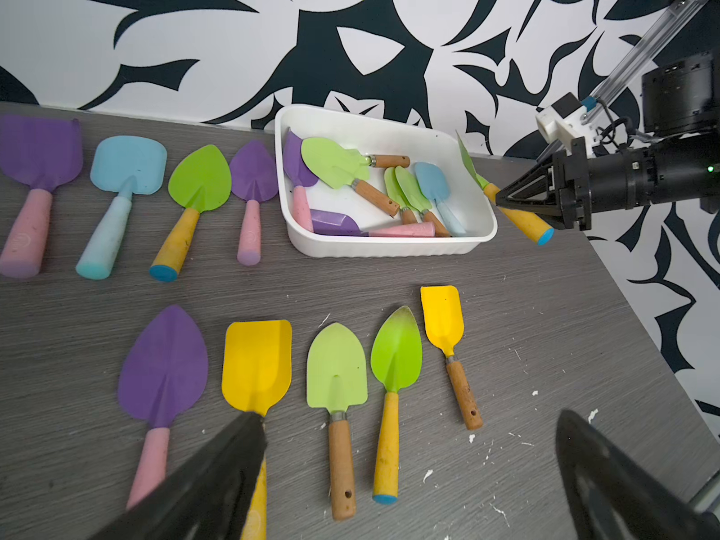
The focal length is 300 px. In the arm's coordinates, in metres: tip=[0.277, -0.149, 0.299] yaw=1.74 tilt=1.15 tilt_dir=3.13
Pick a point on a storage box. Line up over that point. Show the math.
Storage box: at (382, 245)
Where the gripper would land: (301, 480)
Offset right in the picture ≈ 0.055 m
Offset up in the picture ≈ 0.248 m
Picture right, in the arm's axes = (cos(yaw), sin(yaw)) = (cos(1.74), sin(1.74)) = (-0.168, 0.986)
Picture up, in the arm's axes = (-sin(yaw), cos(yaw)) = (-0.986, -0.168)
Move = offset right × picture right + offset up × picture up = 0.055 × (-0.168, 0.986) + 0.248 × (-0.986, -0.168) = (-0.254, 0.013) m
New position = tip + move = (0.277, -0.149) + (-0.254, 0.013) = (0.023, -0.136) m
Distance to move = √((-0.254)² + 0.013²) = 0.254 m
Lined up before moving (within 0.02 m)? 0.254 ≥ 0.02, so no
